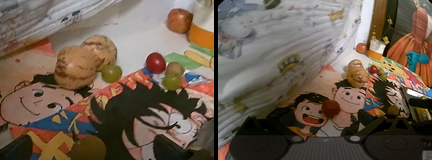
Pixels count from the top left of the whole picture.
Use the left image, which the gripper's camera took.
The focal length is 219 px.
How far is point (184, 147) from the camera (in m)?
0.20
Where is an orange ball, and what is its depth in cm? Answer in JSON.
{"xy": [179, 21], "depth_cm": 47.7}
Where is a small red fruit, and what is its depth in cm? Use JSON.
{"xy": [155, 62], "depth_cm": 31.7}
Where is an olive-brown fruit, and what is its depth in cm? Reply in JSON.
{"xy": [88, 151], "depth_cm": 17.3}
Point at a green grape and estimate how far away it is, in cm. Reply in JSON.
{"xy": [111, 73], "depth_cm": 28.9}
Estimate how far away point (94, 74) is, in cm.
27.1
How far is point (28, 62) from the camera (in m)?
0.31
